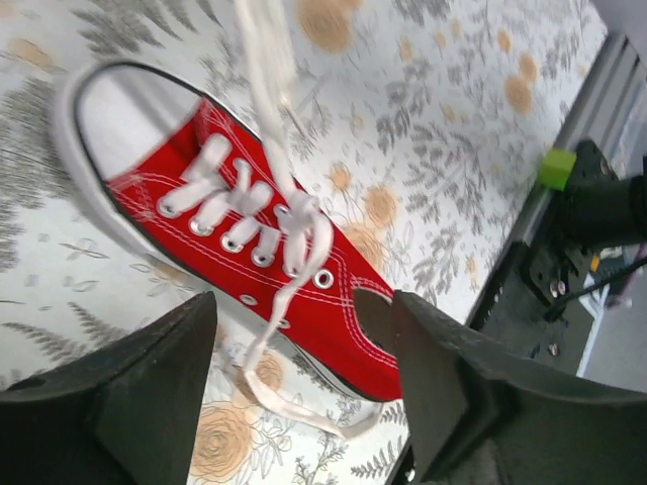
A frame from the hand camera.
What's the range from the camera to the shoe located at (284, 253)? (Unit: cm) Format: JSON Answer: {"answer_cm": 19.4}
Which has the lower depth value, point (147, 402) or point (394, 50)? Format: JSON Answer: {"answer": "point (147, 402)"}
Quick one: depth of point (42, 136)? (Unit: cm) Format: JSON Answer: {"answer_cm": 21.5}
In terms of distance to the camera, which is greater: point (628, 54) or point (25, 206)? Format: JSON Answer: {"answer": "point (628, 54)"}
How far off is point (458, 83) from whoever took this picture? (Unit: cm) Format: JSON Answer: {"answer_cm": 38.8}
camera to point (521, 66) distance pls
(Unit: cm) Format: JSON Answer: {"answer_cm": 44.3}
